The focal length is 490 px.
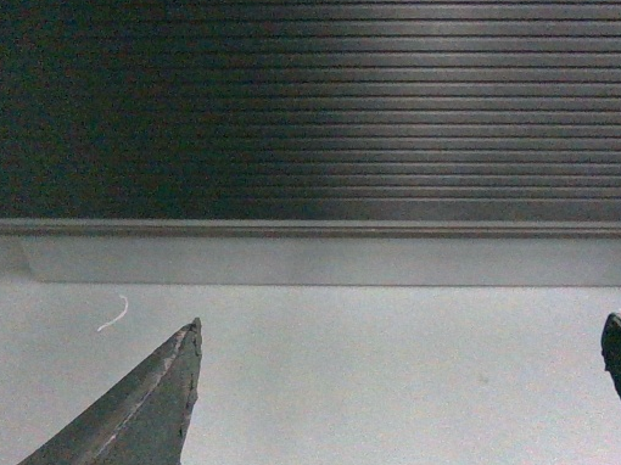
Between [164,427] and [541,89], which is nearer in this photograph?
[164,427]

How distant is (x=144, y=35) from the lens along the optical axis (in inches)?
30.37

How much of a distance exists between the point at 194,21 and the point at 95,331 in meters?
0.572

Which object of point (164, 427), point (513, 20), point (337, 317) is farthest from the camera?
point (337, 317)

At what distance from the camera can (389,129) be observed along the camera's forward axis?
30.64 inches

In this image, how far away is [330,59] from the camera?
734 millimetres

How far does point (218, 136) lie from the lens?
805 millimetres

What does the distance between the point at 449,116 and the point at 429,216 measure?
0.185 m

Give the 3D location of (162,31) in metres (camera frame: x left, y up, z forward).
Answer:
(0.225, 0.309, 0.763)

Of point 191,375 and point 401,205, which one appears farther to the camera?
point 401,205

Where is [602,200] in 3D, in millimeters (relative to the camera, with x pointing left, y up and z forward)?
(-524, 58, 836)

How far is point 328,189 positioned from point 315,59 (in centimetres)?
22.2

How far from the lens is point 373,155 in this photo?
31.77 inches

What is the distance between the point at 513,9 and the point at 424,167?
0.895ft

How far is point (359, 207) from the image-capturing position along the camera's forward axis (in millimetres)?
863

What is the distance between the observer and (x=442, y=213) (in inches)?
33.58

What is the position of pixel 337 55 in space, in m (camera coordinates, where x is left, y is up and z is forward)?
(-0.042, 0.268, 0.732)

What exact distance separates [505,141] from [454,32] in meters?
0.201

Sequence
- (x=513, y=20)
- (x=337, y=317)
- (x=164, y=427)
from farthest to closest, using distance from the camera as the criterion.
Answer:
(x=337, y=317)
(x=513, y=20)
(x=164, y=427)

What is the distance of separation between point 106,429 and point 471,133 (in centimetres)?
78.5

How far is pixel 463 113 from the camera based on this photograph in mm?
755

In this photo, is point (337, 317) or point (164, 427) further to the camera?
point (337, 317)

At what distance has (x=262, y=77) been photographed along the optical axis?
750 mm
